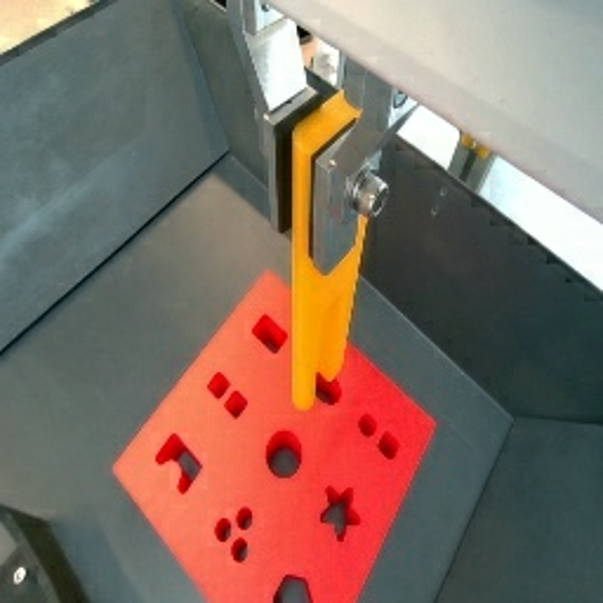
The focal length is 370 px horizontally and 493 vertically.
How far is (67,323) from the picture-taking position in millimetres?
462

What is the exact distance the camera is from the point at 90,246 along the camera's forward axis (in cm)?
48.5

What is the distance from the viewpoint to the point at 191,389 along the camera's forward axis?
38.2 cm

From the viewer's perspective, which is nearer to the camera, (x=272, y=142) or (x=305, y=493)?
(x=272, y=142)

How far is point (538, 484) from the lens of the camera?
36.7 centimetres

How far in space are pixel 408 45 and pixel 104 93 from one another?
0.537 meters

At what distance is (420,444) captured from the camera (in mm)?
368

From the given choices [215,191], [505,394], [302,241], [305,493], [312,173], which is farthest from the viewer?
[215,191]

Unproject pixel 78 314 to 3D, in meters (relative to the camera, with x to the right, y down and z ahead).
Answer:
(-0.277, 0.013, 0.468)

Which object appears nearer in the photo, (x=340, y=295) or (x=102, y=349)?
(x=340, y=295)

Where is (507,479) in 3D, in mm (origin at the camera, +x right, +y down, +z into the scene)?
(228, 143, 390)

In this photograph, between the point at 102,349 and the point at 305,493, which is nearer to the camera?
the point at 305,493

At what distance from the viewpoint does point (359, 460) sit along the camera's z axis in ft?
1.179

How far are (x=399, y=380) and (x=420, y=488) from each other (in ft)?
0.312

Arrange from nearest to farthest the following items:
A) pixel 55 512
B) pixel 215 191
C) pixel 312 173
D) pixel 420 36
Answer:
1. pixel 420 36
2. pixel 312 173
3. pixel 55 512
4. pixel 215 191

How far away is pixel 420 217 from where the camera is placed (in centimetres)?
42.1

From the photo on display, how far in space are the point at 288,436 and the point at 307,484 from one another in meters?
0.043

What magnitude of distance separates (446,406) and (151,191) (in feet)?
1.474

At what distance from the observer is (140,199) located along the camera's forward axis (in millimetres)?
518

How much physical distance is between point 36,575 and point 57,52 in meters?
0.447

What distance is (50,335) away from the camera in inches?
17.91

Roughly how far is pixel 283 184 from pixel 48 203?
44.7cm

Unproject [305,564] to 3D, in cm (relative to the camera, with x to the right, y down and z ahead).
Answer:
(0.9, 17.4, 32.2)
